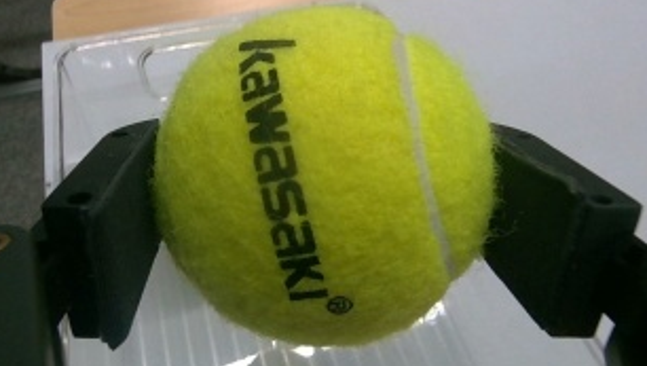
| point (168, 309) distance from lens (metres) | 0.203 |
| the yellow tennis ball located at (320, 174) distance from lens (metres) | 0.075 |
| point (461, 53) distance from lens (metres) | 0.334 |
